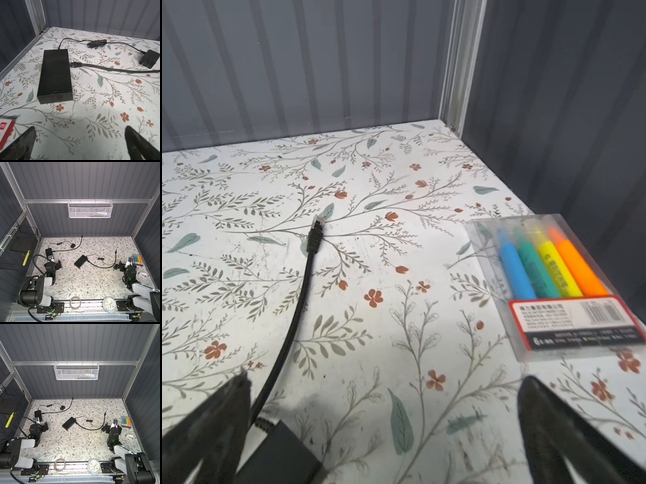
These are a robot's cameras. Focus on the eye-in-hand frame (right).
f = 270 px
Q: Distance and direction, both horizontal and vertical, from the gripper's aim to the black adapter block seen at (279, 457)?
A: The lateral and vertical move bringing the gripper in line with the black adapter block seen at (279, 457) is 5.4cm to the left and 7.6cm down.
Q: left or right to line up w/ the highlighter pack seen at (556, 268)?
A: For alignment with the highlighter pack seen at (556, 268), the direction of travel is right.
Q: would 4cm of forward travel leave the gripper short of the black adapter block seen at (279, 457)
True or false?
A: false
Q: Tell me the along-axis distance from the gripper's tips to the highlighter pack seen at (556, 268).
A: Depth-wise, along the approach, the highlighter pack seen at (556, 268) lies in front of the fingers by 13.9cm.
